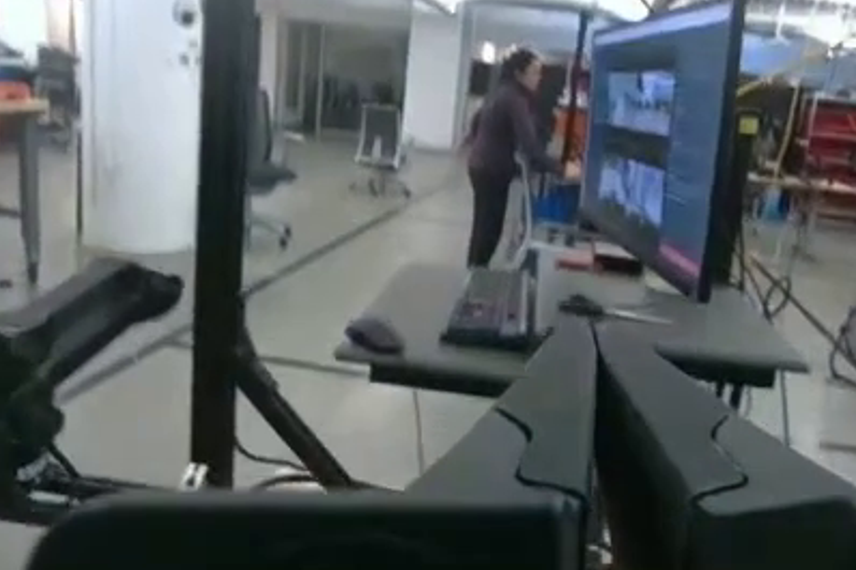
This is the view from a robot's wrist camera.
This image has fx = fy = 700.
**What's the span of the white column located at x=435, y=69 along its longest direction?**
I'd say 1019mm.

